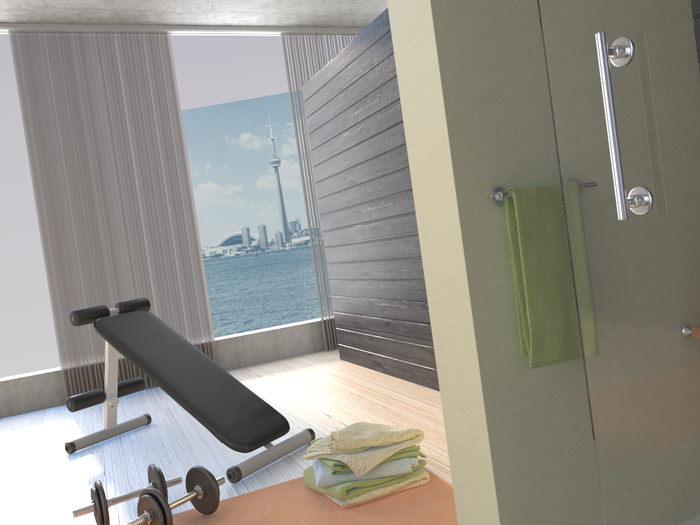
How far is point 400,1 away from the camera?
4.98 feet

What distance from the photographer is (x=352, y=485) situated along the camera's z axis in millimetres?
2041

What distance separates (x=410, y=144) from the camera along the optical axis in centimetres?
157

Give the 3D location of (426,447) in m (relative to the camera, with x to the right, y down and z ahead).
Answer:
(0.32, 0.77, 2.54)

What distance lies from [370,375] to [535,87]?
2.80m

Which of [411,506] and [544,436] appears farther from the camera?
[411,506]

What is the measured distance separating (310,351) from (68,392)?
1899 mm

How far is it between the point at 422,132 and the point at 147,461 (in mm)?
2183

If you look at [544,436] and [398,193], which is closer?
[544,436]

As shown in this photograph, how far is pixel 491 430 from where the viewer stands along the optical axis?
1436 mm

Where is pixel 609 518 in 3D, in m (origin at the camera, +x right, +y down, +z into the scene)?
(0.49, 0.48, 1.15)

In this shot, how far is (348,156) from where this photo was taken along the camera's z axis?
4.08 m

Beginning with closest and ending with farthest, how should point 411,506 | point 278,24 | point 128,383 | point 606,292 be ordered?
point 606,292 → point 411,506 → point 128,383 → point 278,24

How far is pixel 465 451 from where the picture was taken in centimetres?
153

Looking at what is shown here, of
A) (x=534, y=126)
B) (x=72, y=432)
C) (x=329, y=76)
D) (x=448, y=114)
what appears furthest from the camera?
(x=329, y=76)

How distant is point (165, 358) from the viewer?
292 cm

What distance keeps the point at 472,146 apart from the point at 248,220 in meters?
33.9

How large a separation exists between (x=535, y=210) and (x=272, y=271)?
110 ft

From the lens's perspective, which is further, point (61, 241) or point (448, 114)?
point (61, 241)

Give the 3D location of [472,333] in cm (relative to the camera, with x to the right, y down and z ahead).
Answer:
(29, 17, 143)

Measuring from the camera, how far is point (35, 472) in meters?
2.95

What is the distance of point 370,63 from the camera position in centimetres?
359

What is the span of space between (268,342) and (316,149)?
5.44 ft
